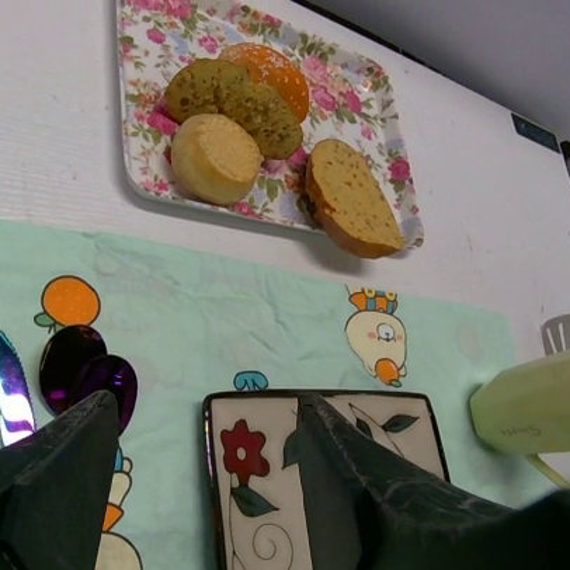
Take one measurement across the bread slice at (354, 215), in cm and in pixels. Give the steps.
Real size ≈ 10.7 cm
Opposite edges: (317, 143), (375, 257)
Apparent size = √((375 - 317)² + (257 - 143)²) = 128 px
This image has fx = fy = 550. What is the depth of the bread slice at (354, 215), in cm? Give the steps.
Distance = focal length · real size / apparent size = 550 · 10.7 / 128 = 46.0 cm
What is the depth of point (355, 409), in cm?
40.6
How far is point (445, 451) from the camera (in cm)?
46.6
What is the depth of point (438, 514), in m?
0.065
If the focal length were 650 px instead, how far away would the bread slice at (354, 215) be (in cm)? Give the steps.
Distance = focal length · real size / apparent size = 650 · 10.7 / 128 = 54.3 cm
